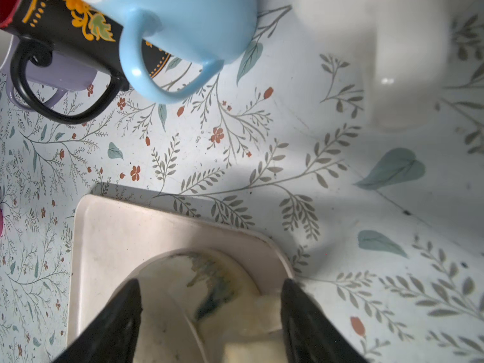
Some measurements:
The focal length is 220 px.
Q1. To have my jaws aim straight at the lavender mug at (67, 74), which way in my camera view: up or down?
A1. up

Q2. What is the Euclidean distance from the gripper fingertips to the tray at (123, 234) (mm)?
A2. 171 mm

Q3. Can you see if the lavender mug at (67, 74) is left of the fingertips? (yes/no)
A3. yes

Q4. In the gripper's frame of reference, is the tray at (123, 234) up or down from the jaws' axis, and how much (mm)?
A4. down: 76 mm

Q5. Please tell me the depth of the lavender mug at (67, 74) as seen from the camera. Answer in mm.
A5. 254 mm

